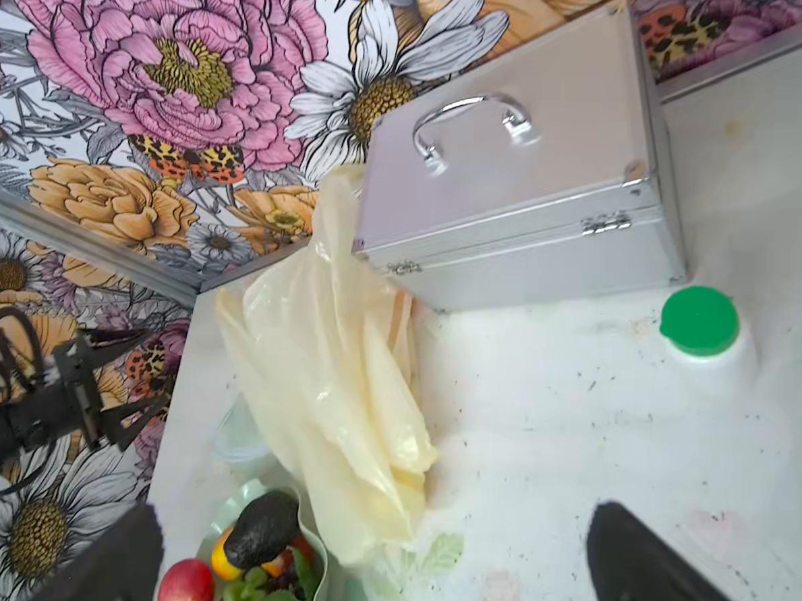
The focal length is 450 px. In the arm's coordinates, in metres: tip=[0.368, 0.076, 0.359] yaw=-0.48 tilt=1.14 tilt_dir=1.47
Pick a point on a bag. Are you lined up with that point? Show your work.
Bag: pixel (317, 325)
Going straight down, the gripper lands at: (671, 549)
Offset right in the image ≈ -0.263 m
Offset up in the image ≈ 0.200 m
Image right, in the arm's axes = (cos(yaw), sin(yaw)) = (cos(-0.48), sin(-0.48)) = (0.887, -0.462)
Image up, in the arm's axes = (-sin(yaw), cos(yaw)) = (0.462, 0.887)
Move = offset right · image right + offset up · image up = -0.263 · (0.887, -0.462) + 0.200 · (0.462, 0.887) = (-0.141, 0.299) m
New position = tip + move = (0.368, 0.076) + (-0.141, 0.299) = (0.227, 0.375) m
Length of the move = √((-0.141)² + 0.299²) = 0.331 m
Lined up (within 0.02 m)? 0.331 ≥ 0.02, so no
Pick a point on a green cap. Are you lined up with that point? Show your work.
Green cap: pixel (699, 317)
Going straight down, the gripper lands at: (671, 549)
Offset right in the image ≈ 0.067 m
Offset up in the image ≈ 0.116 m
Image right, in the arm's axes = (cos(yaw), sin(yaw)) = (cos(-0.48), sin(-0.48)) = (0.887, -0.462)
Image up, in the arm's axes = (-sin(yaw), cos(yaw)) = (0.462, 0.887)
Move = offset right · image right + offset up · image up = 0.067 · (0.887, -0.462) + 0.116 · (0.462, 0.887) = (0.113, 0.072) m
New position = tip + move = (0.368, 0.076) + (0.113, 0.072) = (0.481, 0.148) m
Length of the move = √(0.113² + 0.072²) = 0.134 m
Lined up (within 0.02 m)? 0.134 ≥ 0.02, so no
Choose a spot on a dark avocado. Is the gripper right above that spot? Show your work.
Dark avocado: pixel (268, 527)
Going straight down, the gripper lands at: (671, 549)
Offset right in the image ≈ -0.347 m
Offset up in the image ≈ 0.023 m
Image right, in the arm's axes = (cos(yaw), sin(yaw)) = (cos(-0.48), sin(-0.48)) = (0.887, -0.462)
Image up, in the arm's axes = (-sin(yaw), cos(yaw)) = (0.462, 0.887)
Move = offset right · image right + offset up · image up = -0.347 · (0.887, -0.462) + 0.023 · (0.462, 0.887) = (-0.297, 0.181) m
New position = tip + move = (0.368, 0.076) + (-0.297, 0.181) = (0.071, 0.257) m
Length of the move = √((-0.297)² + 0.181²) = 0.348 m
Lined up (within 0.02 m)? 0.348 ≥ 0.02, so no
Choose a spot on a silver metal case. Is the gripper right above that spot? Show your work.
Silver metal case: pixel (519, 199)
Going straight down, the gripper lands at: (671, 549)
Offset right in the image ≈ -0.011 m
Offset up in the image ≈ 0.208 m
Image right, in the arm's axes = (cos(yaw), sin(yaw)) = (cos(-0.48), sin(-0.48)) = (0.887, -0.462)
Image up, in the arm's axes = (-sin(yaw), cos(yaw)) = (0.462, 0.887)
Move = offset right · image right + offset up · image up = -0.011 · (0.887, -0.462) + 0.208 · (0.462, 0.887) = (0.086, 0.190) m
New position = tip + move = (0.368, 0.076) + (0.086, 0.190) = (0.454, 0.266) m
Length of the move = √(0.086² + 0.190²) = 0.209 m
Lined up (within 0.02 m)? 0.209 ≥ 0.02, so no
